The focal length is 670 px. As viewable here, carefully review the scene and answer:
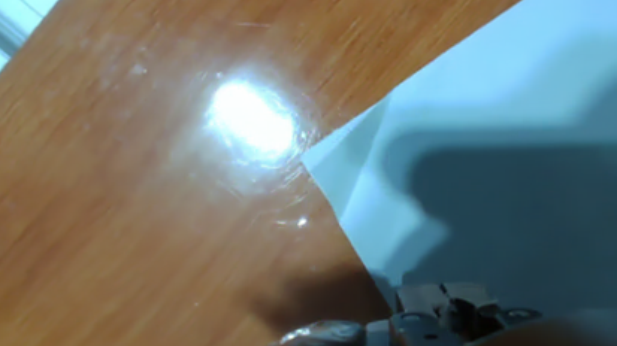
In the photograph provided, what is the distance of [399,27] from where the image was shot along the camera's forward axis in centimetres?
26.1

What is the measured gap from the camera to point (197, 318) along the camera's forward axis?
26.6 cm

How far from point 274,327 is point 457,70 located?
0.123 meters

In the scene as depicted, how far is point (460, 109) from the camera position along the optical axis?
261mm

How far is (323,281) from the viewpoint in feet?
0.868

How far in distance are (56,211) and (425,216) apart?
14.3cm

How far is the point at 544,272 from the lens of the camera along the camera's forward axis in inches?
10.37

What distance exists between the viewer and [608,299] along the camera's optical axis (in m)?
0.264

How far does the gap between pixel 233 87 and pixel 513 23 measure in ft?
0.363

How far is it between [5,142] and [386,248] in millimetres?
153

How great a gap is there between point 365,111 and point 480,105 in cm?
4.5

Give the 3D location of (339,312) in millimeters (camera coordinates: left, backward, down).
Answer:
(-12, -265, 54)

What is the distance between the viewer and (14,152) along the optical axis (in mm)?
265

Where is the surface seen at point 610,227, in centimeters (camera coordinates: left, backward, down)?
(-11.8, -26.2, 2.1)

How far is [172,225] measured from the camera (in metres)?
0.265

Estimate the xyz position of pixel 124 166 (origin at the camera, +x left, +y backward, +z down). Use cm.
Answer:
(7.1, -26.4, -0.3)

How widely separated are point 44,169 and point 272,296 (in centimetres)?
10.1

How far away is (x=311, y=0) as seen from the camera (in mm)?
261
